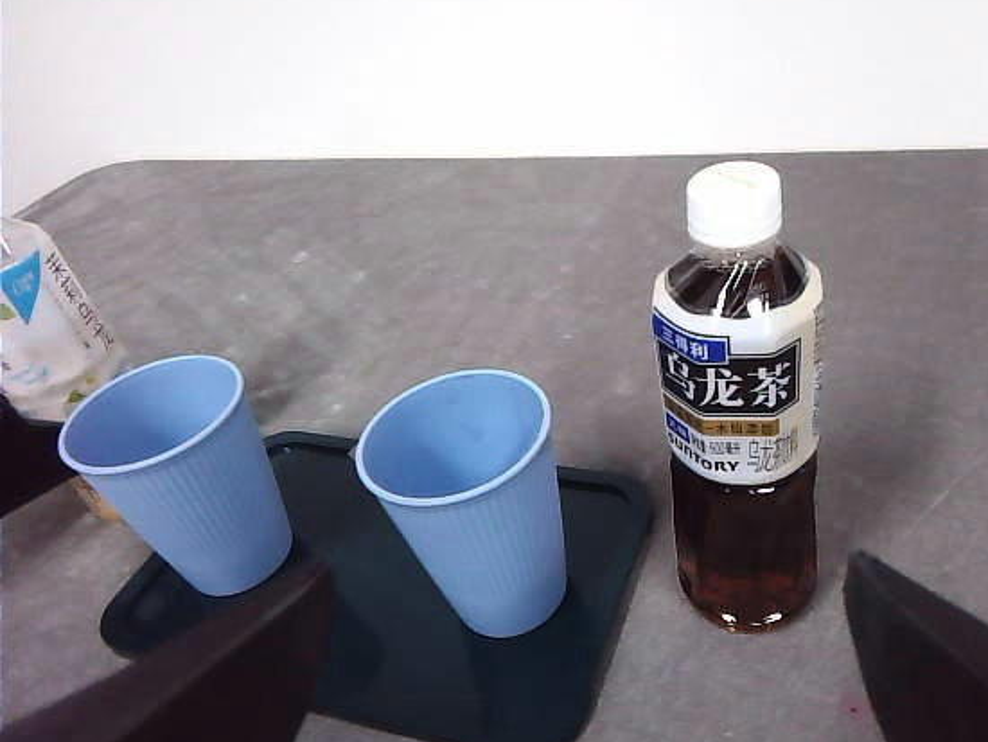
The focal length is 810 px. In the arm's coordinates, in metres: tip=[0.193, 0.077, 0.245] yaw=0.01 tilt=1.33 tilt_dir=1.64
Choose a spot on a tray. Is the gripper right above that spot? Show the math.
Tray: at (408, 672)
Going straight down, the gripper lands: below the picture
Offset right in the picture ≈ -0.130 m
Offset up in the picture ≈ 0.147 m
Picture right, in the arm's axes = (cos(yaw), sin(yaw)) = (cos(0.01), sin(0.01)) = (1.000, 0.010)
Picture up, in the arm's axes = (-sin(yaw), cos(yaw)) = (-0.010, 1.000)
Move = offset right × picture right + offset up × picture up = -0.130 × (1.000, 0.010) + 0.147 × (-0.010, 1.000) = (-0.131, 0.146) m
New position = tip + move = (0.193, 0.077) + (-0.131, 0.146) = (0.062, 0.223) m
Length of the move = √((-0.131)² + 0.146²) = 0.196 m
Lined up (within 0.02 m)? 0.196 ≥ 0.02, so no
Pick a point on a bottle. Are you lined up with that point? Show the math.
Bottle: at (737, 318)
Going straight down, the gripper lands: below the picture
Offset right in the picture ≈ 0.038 m
Offset up in the picture ≈ 0.147 m
Picture right, in the arm's axes = (cos(yaw), sin(yaw)) = (cos(0.01), sin(0.01)) = (1.000, 0.010)
Picture up, in the arm's axes = (-sin(yaw), cos(yaw)) = (-0.010, 1.000)
Move = offset right × picture right + offset up × picture up = 0.038 × (1.000, 0.010) + 0.147 × (-0.010, 1.000) = (0.037, 0.147) m
New position = tip + move = (0.193, 0.077) + (0.037, 0.147) = (0.230, 0.224) m
Length of the move = √(0.037² + 0.147²) = 0.152 m
Lined up (within 0.02 m)? 0.152 ≥ 0.02, so no
